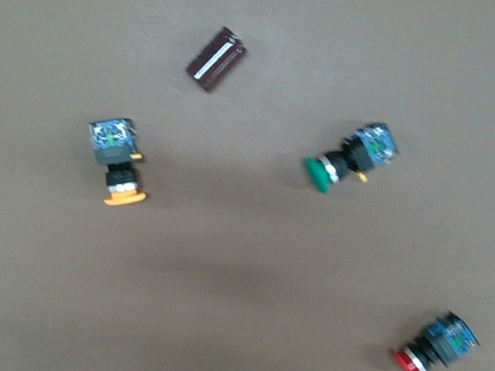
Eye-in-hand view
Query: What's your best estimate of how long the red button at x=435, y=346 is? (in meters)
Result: Approx. 0.077 meters
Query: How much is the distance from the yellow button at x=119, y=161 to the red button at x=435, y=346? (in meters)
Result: Approx. 0.365 meters
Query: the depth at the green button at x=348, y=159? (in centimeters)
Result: Approx. 41.8 centimeters
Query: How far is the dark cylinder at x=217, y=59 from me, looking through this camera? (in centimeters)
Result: Approx. 39.6 centimeters
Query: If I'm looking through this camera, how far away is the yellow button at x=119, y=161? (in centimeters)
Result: Approx. 41.6 centimeters
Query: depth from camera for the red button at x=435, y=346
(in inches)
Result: Approx. 18.2 inches
